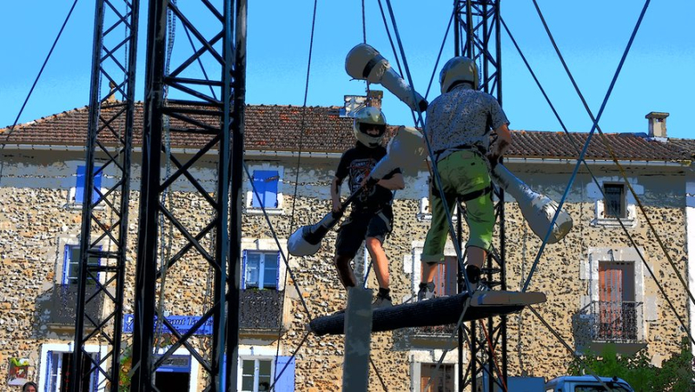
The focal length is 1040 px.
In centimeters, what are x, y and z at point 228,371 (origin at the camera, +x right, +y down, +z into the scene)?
(-74, 110, 652)

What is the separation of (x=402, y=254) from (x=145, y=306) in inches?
545

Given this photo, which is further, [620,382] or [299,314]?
[299,314]

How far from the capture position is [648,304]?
2023cm

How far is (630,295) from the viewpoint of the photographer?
20.4m

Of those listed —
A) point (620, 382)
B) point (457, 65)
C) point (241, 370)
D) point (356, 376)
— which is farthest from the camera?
point (241, 370)

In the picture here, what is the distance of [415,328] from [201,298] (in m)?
4.16

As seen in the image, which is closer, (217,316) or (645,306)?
(217,316)

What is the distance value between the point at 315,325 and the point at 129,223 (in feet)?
45.1

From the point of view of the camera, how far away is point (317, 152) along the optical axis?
20.1 metres

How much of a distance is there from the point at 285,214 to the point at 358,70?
535 inches

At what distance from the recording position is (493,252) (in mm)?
10789

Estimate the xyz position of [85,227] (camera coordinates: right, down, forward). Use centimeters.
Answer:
(-293, 35, 1162)

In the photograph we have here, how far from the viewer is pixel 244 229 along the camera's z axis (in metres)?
20.2

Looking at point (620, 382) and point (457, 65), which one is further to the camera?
point (620, 382)

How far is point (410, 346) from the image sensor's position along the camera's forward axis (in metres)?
20.0

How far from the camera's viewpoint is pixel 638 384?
731 inches

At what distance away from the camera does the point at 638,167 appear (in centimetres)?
2061

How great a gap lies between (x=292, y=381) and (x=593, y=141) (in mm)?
8107

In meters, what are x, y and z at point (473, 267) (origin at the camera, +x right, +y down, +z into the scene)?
(0.74, 0.41, 6.05)

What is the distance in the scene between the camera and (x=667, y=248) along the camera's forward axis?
20.6 metres

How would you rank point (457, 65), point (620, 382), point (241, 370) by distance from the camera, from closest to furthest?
1. point (457, 65)
2. point (620, 382)
3. point (241, 370)

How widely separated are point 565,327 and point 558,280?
92cm
